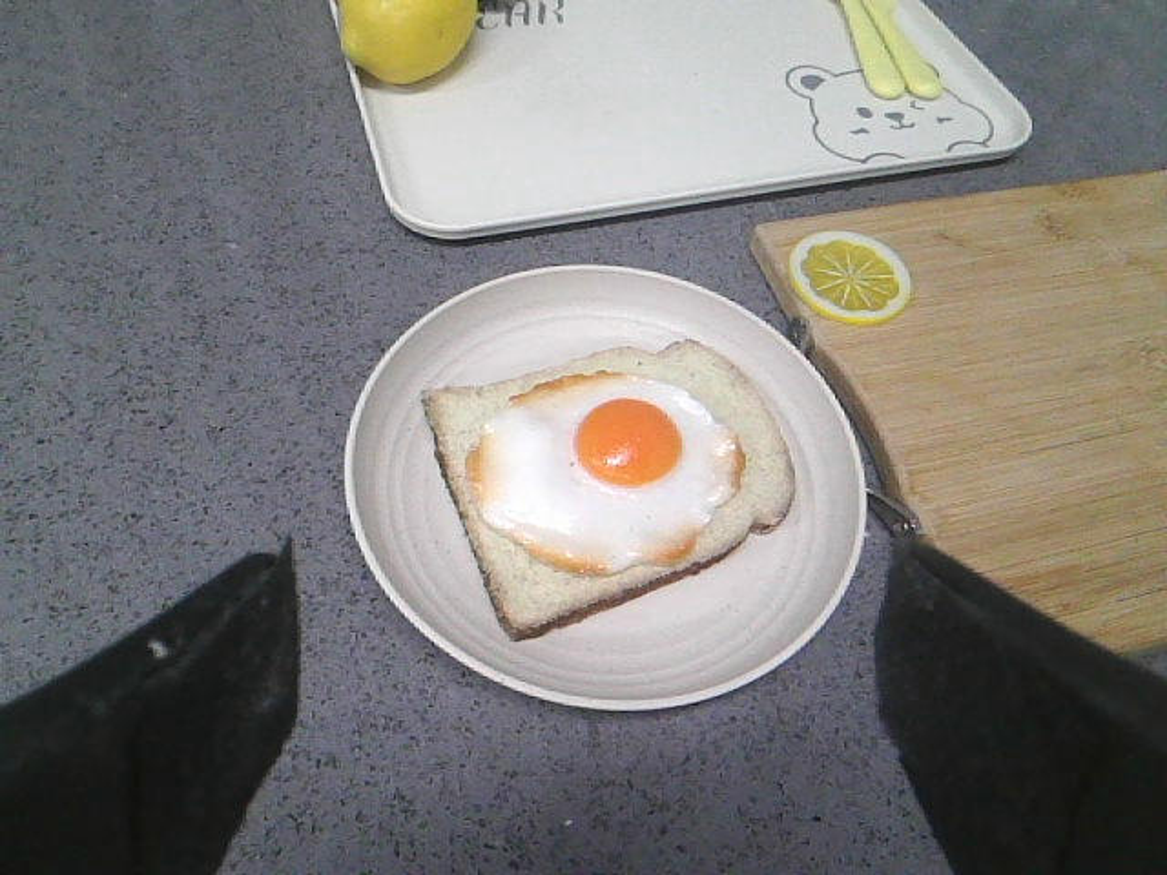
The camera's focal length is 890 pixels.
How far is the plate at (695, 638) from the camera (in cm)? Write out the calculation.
Real span ≈ 19.4 cm
Edges: (347, 488), (863, 488)
Span in the image = 863 − 347 = 516 px
Distance = focal length × real span / span in the image = 890 × 19.4 / 516 = 33.5 cm
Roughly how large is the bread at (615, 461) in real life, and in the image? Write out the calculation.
Real span ≈ 13.2 cm
Edges: (464, 520), (765, 404)
Span in the image = √((765 − 464)² + (520 − 404)²) = 323 px
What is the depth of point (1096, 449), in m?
0.384
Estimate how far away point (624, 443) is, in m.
0.342
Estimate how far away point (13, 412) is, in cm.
35.8
